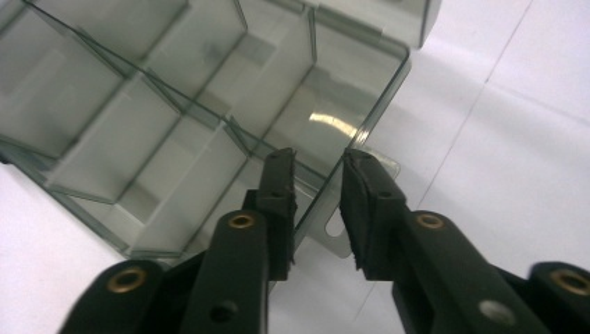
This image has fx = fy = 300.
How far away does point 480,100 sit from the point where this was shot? 15.5 centimetres
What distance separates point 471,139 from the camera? 15.0 centimetres
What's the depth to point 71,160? 12.5 centimetres
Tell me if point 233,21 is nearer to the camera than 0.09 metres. no
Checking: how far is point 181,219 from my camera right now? 13.2 centimetres
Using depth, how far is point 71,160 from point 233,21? 10.6 centimetres
